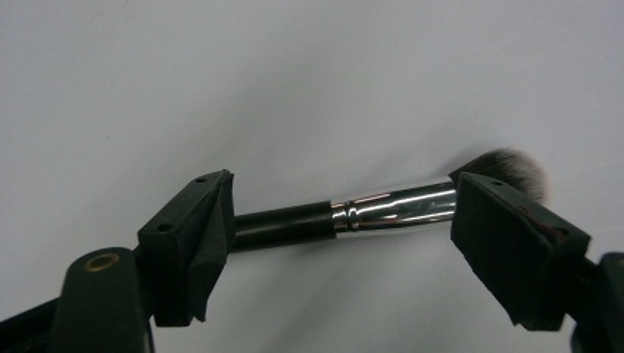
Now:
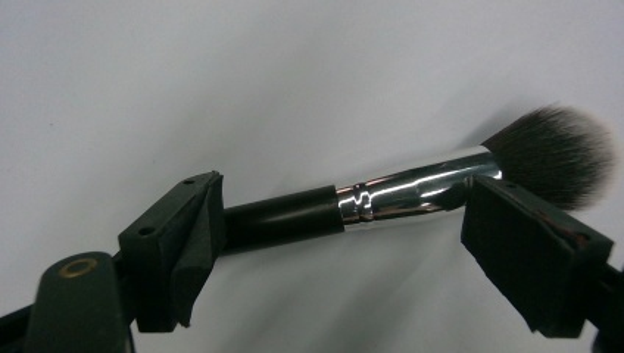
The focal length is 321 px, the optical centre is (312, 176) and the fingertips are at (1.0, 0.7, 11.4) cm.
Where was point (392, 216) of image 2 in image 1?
[375, 228]
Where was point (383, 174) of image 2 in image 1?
[369, 194]
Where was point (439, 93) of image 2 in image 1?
[418, 129]
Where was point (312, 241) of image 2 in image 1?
[310, 246]
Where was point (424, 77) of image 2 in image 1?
[407, 115]
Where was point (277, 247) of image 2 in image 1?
[279, 249]
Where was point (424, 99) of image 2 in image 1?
[406, 134]
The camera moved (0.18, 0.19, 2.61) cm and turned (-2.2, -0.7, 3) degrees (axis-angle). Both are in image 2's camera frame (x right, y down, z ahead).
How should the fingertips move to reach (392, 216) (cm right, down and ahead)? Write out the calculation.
Match in image 1: (375, 228)
Lens distortion: small
Without the rotation = (375, 228) rotated by (2.2, 0.7, -3) degrees = (381, 212)
Shift in x = 381 - 392 = -11 px
Pixels from centre = 381 - 312 = 69 px
Depth = (focal length * move right - pixels from centre * move ahead) / shift = (321 * 0.18 - 69 * 2.61) / (-11) = (57.78 - 180.09) / (-11) = -122.31 / (-11) = 11.1 cm
Right of the camera = (x - centre x) * depth / focal length = (392 - 312) * 11.1 / 321 = 2.8 cm
Down from the camera = (y - centre y) * depth / focal length = (216 - 176) * 11.1 / 321 = 1.4 cm
Offset = (right, down, depth) - fingertips = (2.8, 1.4, 11.1) - (1.0, 0.7, 11.4) = (1.8, 0.7, -0.3) cm
Between the fingers? yes
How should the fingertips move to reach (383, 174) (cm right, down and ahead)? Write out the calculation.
Match in image 1: (369, 194)
Lens distortion: small
Without the rotation = (369, 194) rotated by (2.2, 0.7, -3) degrees = (374, 179)
Shift in x = 374 - 383 = -9 px, too small to triangulate
Estimated depth ~ 11.9 cm
Right of the camera = (x - centre x) * depth / focal length = (383 - 312) * 11.9 / 321 = 2.6 cm
Down from the camera = (y - centre y) * depth / focal length = (174 - 176) * 11.9 / 321 = -0.1 cm
Offset = (right, down, depth) - fingertips = (2.6, -0.1, 11.9) - (1.0, 0.7, 11.4) = (1.6, -0.8, 0.5) cm
Between the fingers? maybe
